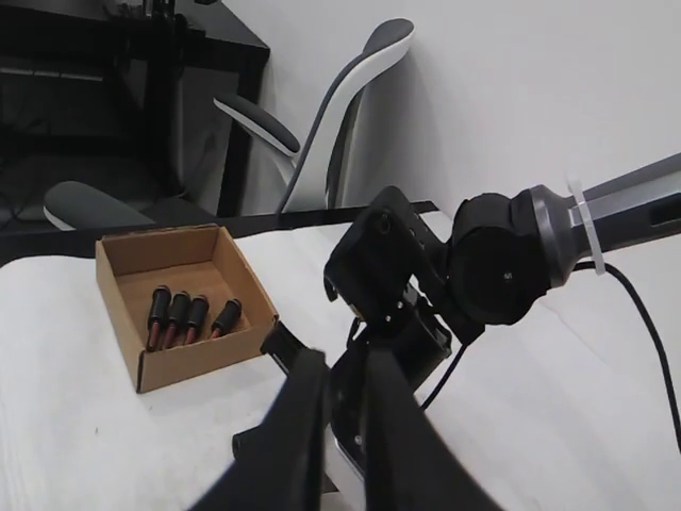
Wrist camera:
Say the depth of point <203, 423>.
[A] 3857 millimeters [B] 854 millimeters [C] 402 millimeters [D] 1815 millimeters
C
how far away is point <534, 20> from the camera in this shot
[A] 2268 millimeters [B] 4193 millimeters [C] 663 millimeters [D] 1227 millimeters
C
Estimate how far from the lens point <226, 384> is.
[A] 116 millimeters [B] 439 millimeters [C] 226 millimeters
B
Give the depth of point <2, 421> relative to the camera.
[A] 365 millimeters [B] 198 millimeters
A
